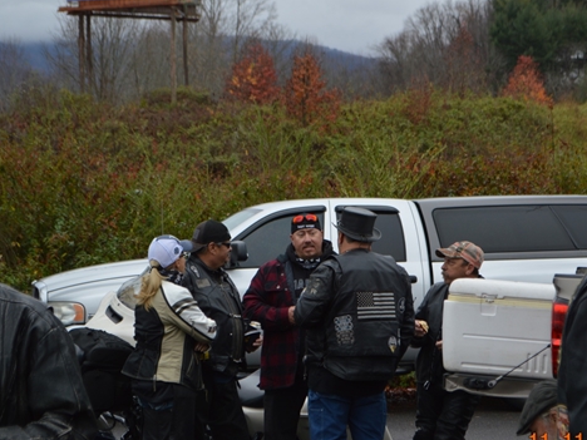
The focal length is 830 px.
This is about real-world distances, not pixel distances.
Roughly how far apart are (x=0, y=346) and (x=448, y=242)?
6.59 m

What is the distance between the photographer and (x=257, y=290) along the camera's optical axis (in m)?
6.22

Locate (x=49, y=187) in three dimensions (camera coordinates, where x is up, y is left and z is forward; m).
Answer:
(0.46, 3.45, 11.91)

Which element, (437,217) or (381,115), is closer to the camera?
(437,217)

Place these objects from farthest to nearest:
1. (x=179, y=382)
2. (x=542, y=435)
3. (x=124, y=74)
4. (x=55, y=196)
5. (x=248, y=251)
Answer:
(x=124, y=74)
(x=55, y=196)
(x=248, y=251)
(x=179, y=382)
(x=542, y=435)

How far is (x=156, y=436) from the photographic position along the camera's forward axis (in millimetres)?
5670

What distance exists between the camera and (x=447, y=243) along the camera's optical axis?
28.7 ft

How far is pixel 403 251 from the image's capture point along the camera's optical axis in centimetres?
872

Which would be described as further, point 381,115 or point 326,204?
point 381,115

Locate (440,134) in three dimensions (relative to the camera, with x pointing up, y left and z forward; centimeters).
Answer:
(230, -397, 2237)

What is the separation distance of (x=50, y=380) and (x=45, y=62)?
33009 millimetres

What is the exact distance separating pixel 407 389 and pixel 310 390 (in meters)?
4.13

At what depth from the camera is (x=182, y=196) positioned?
12602 mm

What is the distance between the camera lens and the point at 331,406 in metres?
5.37

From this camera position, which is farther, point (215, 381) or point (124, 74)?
point (124, 74)

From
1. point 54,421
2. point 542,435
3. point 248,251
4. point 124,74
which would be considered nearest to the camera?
point 54,421

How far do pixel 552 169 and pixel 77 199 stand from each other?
7.58 meters

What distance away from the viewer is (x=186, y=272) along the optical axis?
6.18 m

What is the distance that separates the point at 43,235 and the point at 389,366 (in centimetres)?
768

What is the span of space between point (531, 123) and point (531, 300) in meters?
19.9

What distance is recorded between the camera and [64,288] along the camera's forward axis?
27.0 ft

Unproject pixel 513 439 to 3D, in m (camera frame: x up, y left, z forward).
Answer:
(-2.01, -2.01, 7.59)

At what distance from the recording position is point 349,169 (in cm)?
1448
